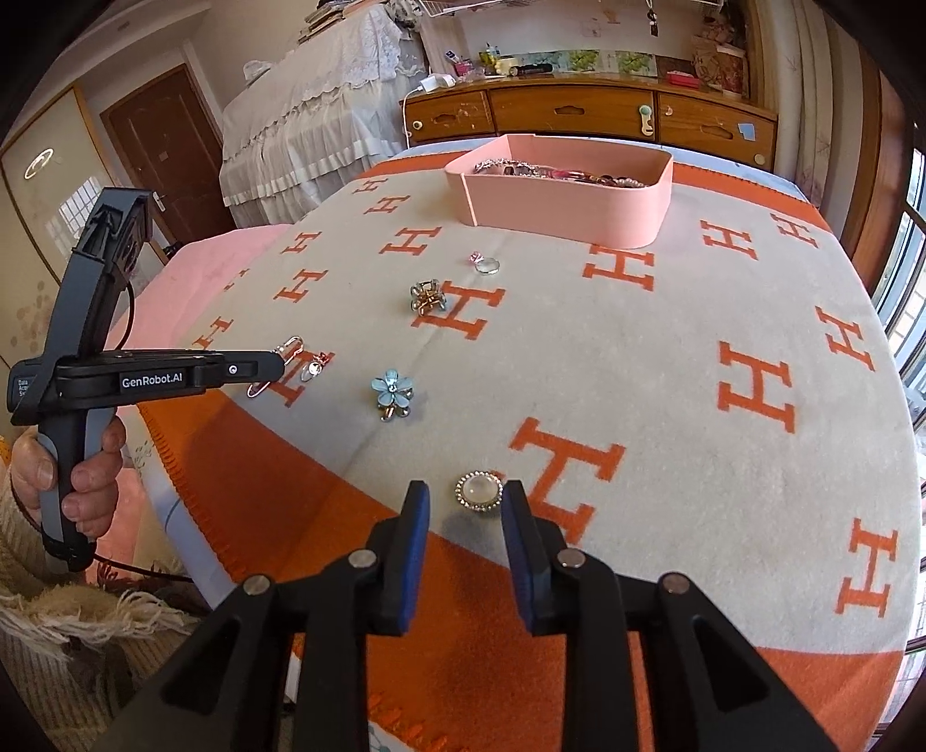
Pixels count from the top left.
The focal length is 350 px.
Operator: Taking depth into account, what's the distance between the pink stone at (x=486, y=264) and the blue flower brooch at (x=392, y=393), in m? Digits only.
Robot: 0.120
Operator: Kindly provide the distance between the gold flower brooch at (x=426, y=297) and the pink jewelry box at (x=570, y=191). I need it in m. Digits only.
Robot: 0.119
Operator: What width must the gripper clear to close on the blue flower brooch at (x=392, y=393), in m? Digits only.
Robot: 0.019
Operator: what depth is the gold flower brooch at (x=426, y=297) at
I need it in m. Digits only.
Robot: 0.202
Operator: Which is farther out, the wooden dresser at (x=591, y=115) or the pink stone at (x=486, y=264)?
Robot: wooden dresser
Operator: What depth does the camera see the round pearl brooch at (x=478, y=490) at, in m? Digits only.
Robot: 0.138
